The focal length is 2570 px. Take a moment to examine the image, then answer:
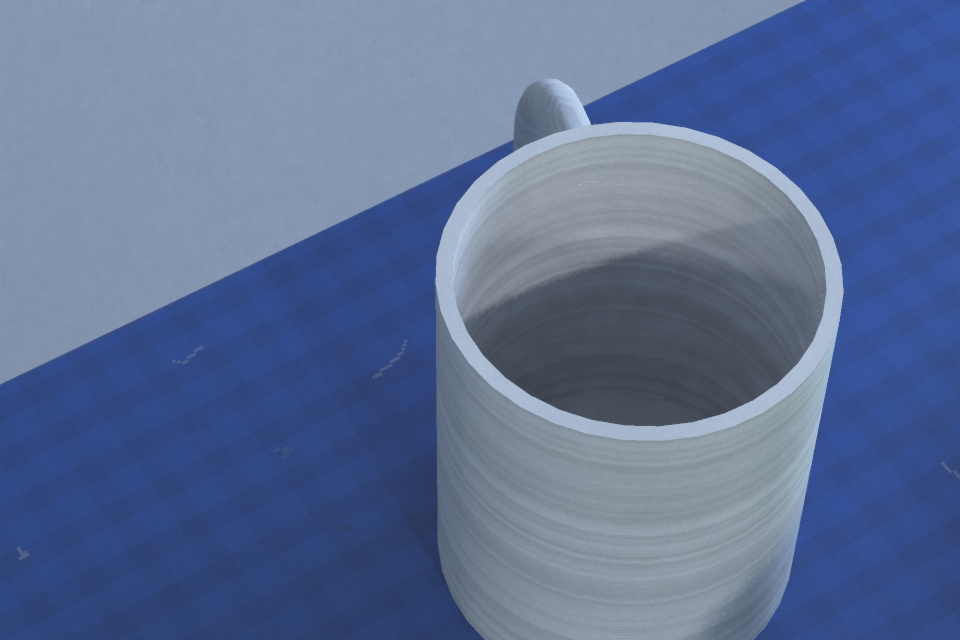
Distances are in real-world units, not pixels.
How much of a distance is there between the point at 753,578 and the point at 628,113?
14.7 centimetres

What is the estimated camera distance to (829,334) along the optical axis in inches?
17.66

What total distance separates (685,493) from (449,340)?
4.9cm

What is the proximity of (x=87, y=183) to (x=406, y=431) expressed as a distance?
1.091 meters

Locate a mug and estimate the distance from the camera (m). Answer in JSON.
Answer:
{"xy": [627, 334], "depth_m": 0.525}

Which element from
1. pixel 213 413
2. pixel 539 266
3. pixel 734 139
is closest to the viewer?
pixel 539 266

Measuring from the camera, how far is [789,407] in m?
0.444

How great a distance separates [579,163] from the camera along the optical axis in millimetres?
481

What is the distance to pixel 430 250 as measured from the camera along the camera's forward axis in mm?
570

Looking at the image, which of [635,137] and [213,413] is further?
[213,413]

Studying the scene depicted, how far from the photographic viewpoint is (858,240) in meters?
0.573

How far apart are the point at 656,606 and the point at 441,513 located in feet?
0.164

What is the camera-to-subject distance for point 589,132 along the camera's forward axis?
18.77 inches

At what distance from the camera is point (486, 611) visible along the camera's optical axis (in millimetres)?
500

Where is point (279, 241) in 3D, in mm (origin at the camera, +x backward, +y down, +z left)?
(-1574, -48, 123)

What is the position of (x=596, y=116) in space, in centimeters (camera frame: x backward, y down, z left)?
(-59.5, -4.7, -2.7)

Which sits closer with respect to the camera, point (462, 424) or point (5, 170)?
point (462, 424)

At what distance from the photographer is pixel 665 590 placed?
1.554 ft
